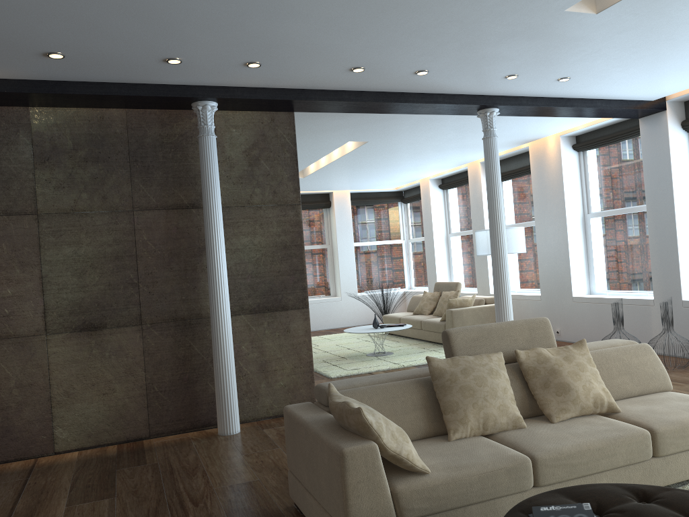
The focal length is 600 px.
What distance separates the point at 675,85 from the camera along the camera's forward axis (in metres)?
6.28

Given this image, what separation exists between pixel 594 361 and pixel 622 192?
4970 millimetres

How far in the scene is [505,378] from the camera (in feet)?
11.5

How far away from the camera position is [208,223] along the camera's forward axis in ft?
17.0

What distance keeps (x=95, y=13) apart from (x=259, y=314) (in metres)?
2.94

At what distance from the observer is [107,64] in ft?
14.5

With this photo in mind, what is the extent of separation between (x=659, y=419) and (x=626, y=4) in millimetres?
2705

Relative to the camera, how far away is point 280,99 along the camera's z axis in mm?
5307

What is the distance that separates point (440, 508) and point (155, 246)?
354cm

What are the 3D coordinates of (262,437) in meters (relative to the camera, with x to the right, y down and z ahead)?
(-0.69, 1.50, 4.99)

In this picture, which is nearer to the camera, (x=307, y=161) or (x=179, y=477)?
(x=179, y=477)

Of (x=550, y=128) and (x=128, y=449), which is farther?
(x=550, y=128)

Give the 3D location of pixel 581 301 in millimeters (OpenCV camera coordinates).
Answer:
(3352, 604, 8432)

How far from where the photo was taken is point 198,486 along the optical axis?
396cm

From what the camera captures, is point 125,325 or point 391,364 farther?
point 391,364

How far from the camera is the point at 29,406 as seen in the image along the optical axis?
4.90 m

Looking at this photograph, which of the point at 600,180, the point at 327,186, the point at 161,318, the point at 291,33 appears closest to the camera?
the point at 291,33

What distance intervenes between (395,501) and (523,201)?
8.15 meters

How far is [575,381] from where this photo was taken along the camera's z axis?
355cm

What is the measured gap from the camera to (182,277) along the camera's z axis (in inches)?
211

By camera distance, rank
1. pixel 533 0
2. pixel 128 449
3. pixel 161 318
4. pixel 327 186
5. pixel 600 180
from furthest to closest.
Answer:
pixel 327 186 → pixel 600 180 → pixel 161 318 → pixel 128 449 → pixel 533 0

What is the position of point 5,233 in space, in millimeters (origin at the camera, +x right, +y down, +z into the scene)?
(-2771, -206, 4881)

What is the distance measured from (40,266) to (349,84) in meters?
3.07
